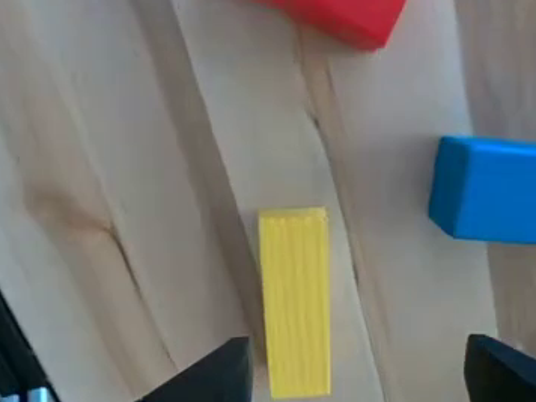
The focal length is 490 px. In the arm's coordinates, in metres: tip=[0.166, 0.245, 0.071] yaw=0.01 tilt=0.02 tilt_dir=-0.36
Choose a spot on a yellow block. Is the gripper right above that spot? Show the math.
Yellow block: pixel (294, 228)
Spot straight below the gripper: (339, 242)
Gap right in the image ≈ -0.017 m
Gap up in the image ≈ 0.010 m
Image right, in the arm's axes = (cos(yaw), sin(yaw)) = (cos(0.01), sin(0.01)) = (1.000, 0.010)
Image up, in the arm's axes = (-sin(yaw), cos(yaw)) = (-0.010, 1.000)
Move = gap right × image right + gap up × image up = -0.017 × (1.000, 0.010) + 0.010 × (-0.010, 1.000) = (-0.017, 0.010) m
Target = tip + move = (0.166, 0.245) + (-0.017, 0.010) = (0.149, 0.255) m
Distance to move = √((-0.017)² + 0.010²) = 0.01972 m
Lined up (within 0.02 m)? 0.01972 < 0.02, so yes
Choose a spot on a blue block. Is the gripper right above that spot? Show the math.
Blue block: pixel (521, 193)
Spot straight below the gripper: (339, 242)
Gap right in the image ≈ 0.055 m
Gap up in the image ≈ 0.024 m
Image right, in the arm's axes = (cos(yaw), sin(yaw)) = (cos(0.01), sin(0.01)) = (1.000, 0.010)
Image up, in the arm's axes = (-sin(yaw), cos(yaw)) = (-0.010, 1.000)
Move = gap right × image right + gap up × image up = 0.055 × (1.000, 0.010) + 0.024 × (-0.010, 1.000) = (0.055, 0.025) m
Target = tip + move = (0.166, 0.245) + (0.055, 0.025) = (0.221, 0.270) m
Distance to move = √(0.055² + 0.025²) = 0.060 m
Lined up (within 0.02 m)? 0.060 ≥ 0.02, so no
